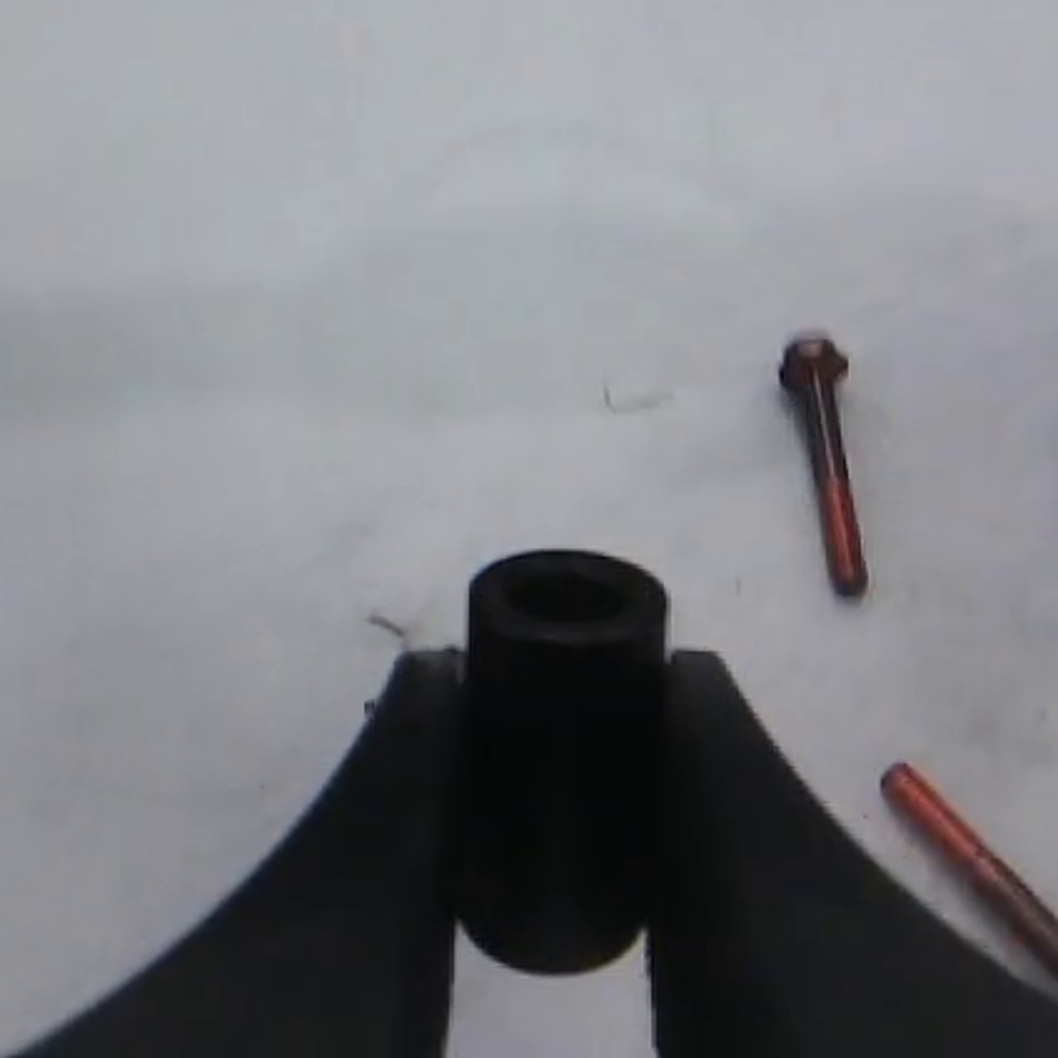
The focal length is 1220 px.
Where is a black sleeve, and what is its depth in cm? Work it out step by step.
Pixel: (562, 762)
Opposite edges: (546, 974), (573, 549)
Size in the image = sqrt((573 - 546)^2 + (974 - 549)^2) = 426 px
Physical size ≈ 3.8 cm
Distance from the camera = focal length * physical size / size in the image = 1220 * 3.8 / 426 = 10.9 cm
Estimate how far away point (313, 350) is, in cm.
38.2
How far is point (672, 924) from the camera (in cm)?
9.9
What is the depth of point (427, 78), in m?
0.43
